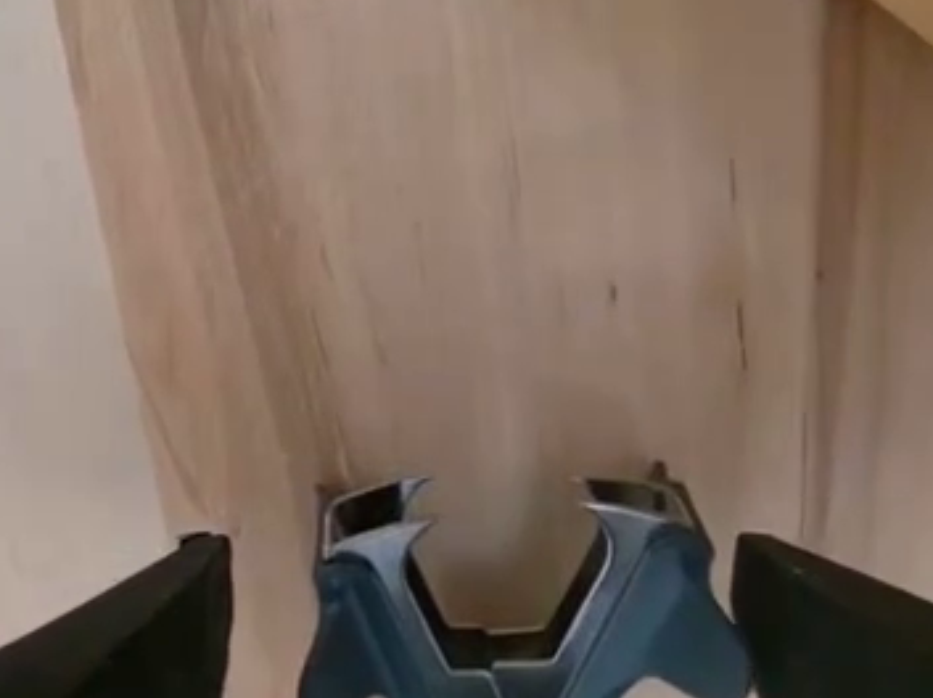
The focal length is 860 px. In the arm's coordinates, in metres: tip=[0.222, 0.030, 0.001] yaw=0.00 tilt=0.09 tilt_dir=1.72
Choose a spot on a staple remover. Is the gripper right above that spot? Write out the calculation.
Staple remover: pixel (506, 641)
Spot straight below the gripper: (485, 531)
Gap right in the image ≈ 0.002 m
Gap up in the image ≈ -0.012 m
Image right, in the arm's axes = (cos(yaw), sin(yaw)) = (cos(0.00), sin(0.00)) = (1.000, 0.000)
Image up, in the arm's axes = (-sin(yaw), cos(yaw)) = (0.000, 1.000)
Move = gap right * image right + gap up * image up = 0.002 * (1.000, 0.000) + (-0.012) * (0.000, 1.000) = (0.002, -0.012) m
Target = tip + move = (0.222, 0.030) + (0.002, -0.012) = (0.224, 0.018) m
Distance to move = sqrt(0.002^2 + (-0.012)^2) = 0.012 m
Lined up (within 0.02 m)? 0.012 < 0.02, so yes
